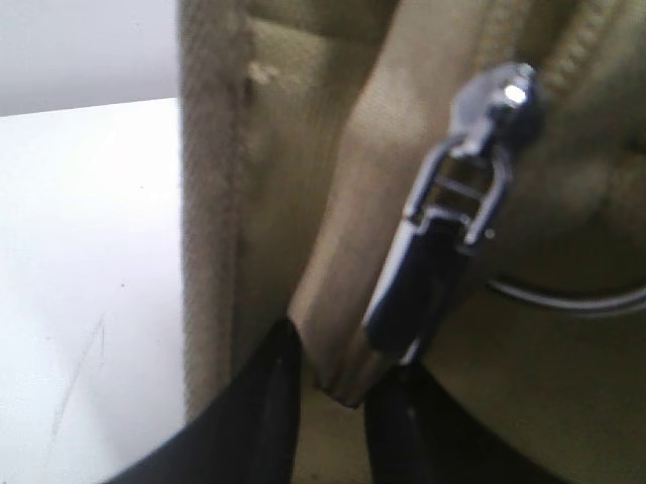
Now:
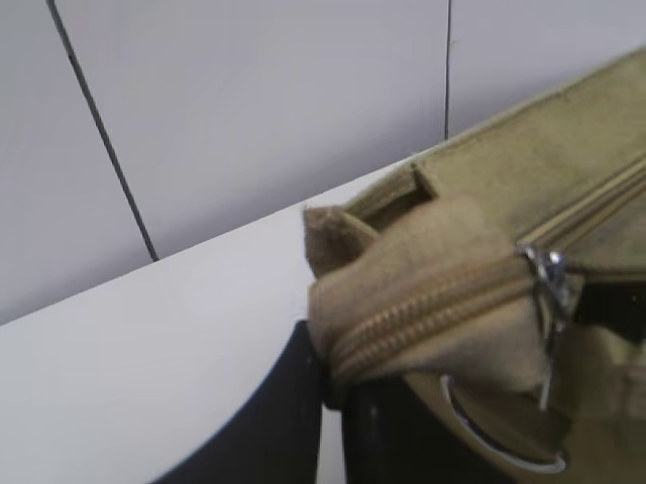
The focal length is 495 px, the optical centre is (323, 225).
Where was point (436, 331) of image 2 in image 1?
moved
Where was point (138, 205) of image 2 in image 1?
out of view
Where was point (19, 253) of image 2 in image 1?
out of view
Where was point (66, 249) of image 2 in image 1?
out of view
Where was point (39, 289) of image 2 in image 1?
out of view
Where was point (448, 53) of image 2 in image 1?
out of view
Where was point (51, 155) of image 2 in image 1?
out of view
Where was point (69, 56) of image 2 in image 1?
out of view
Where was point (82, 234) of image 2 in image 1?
out of view
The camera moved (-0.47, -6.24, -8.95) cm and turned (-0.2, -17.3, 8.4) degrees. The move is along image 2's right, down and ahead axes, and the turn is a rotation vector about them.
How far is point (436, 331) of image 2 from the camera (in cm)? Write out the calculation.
Match in image 1: it moved, so can't triangulate
Estimated depth ≈ 9.0 cm
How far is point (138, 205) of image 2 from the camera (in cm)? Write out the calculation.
Match in image 1: out of view, so can't triangulate
Estimated depth ≈ 44.9 cm
